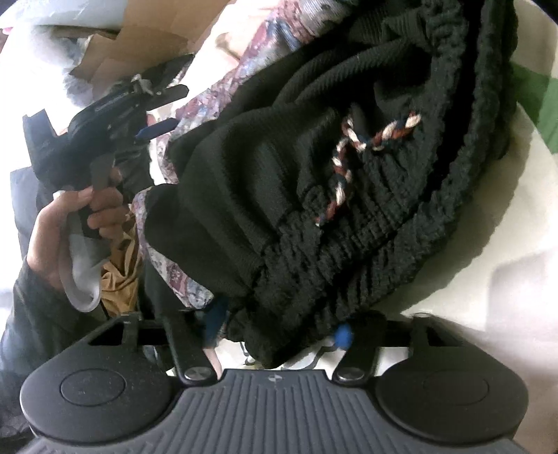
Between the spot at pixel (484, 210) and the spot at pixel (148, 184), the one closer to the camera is the spot at pixel (484, 210).
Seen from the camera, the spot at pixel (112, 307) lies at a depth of 18.0in.
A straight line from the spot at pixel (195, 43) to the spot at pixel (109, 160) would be 21.0in long.
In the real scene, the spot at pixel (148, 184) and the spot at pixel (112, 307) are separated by 10.8in, point to point.
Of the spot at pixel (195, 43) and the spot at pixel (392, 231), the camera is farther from the spot at pixel (195, 43).
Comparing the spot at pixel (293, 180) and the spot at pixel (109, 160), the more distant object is the spot at pixel (109, 160).
